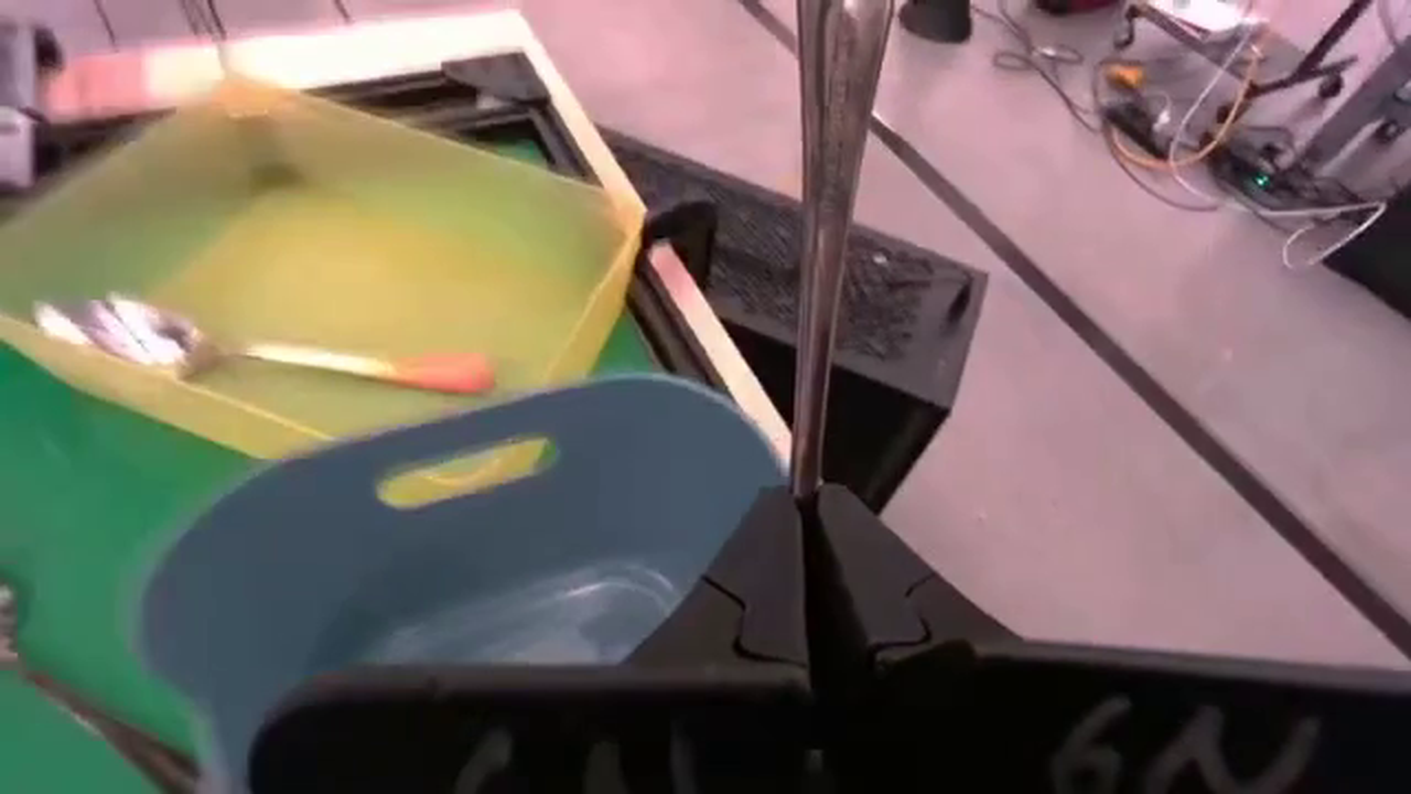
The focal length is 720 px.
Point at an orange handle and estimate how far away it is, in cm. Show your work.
Position in the image: (457, 373)
Edge pixels: (391, 373), (492, 373)
Apparent span = 492 − 391 = 101 px
Actual span ≈ 5.1 cm
Distance = focal length × actual span / apparent span = 720 × 5.1 / 101 = 36.4 cm
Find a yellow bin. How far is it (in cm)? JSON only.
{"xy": [292, 219], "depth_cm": 42.1}
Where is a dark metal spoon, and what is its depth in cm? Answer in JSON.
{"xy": [95, 717], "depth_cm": 27.1}
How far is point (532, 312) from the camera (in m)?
0.407
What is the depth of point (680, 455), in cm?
26.9
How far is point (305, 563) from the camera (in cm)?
22.6
